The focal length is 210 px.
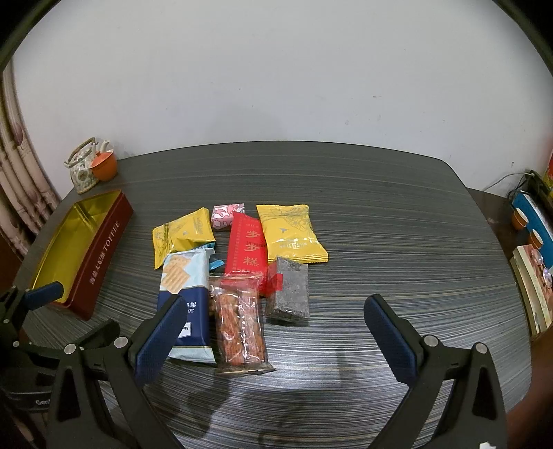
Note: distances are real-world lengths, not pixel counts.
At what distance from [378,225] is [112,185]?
59.8cm

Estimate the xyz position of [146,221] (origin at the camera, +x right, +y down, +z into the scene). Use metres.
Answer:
(-0.217, -0.020, 0.317)

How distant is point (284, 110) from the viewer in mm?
414

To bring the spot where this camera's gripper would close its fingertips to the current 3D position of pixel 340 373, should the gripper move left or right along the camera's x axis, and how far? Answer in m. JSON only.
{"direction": "right", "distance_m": 0.062}

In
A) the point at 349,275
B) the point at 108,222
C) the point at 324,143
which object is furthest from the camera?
the point at 324,143

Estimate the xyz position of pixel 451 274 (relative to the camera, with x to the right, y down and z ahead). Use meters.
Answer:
(0.242, 0.055, 0.211)

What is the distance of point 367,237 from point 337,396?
0.647 ft

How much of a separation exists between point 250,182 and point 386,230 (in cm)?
23.6

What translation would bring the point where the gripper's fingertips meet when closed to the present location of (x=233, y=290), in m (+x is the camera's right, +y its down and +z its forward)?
(-0.039, 0.017, 0.066)

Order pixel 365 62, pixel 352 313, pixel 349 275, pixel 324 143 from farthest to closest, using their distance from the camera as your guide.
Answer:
1. pixel 324 143
2. pixel 365 62
3. pixel 349 275
4. pixel 352 313

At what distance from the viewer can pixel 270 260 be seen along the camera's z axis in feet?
0.74

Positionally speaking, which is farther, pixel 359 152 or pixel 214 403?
pixel 359 152

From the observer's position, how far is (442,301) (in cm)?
19.2

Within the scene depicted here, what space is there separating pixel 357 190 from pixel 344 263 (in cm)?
14.8

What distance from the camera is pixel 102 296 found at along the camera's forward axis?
22.3cm

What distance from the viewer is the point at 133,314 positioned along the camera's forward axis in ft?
0.69

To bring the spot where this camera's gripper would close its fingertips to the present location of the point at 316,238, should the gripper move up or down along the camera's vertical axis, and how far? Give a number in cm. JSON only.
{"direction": "up", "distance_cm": 3.1}

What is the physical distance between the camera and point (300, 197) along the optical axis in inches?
12.81

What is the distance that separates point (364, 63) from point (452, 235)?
366 millimetres

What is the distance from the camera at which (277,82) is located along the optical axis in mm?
366

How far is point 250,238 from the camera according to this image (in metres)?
0.25

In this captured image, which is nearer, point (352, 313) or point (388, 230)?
point (352, 313)

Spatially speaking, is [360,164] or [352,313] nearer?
[352,313]

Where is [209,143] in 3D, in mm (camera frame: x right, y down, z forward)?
(-163, -230, 490)

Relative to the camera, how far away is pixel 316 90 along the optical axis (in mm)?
368

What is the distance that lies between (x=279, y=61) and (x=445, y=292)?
0.49 meters

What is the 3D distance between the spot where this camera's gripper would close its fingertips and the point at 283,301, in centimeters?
5.8
